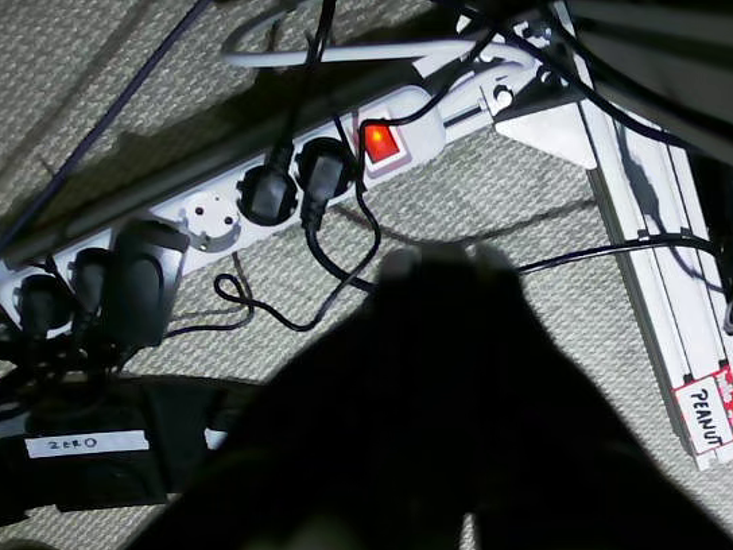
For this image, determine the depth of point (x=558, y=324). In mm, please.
626 millimeters
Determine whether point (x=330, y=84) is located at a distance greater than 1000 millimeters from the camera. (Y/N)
N
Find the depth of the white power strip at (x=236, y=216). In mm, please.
503 millimeters
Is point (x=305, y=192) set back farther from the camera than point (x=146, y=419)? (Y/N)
N
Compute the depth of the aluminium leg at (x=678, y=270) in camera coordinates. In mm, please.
568 millimeters
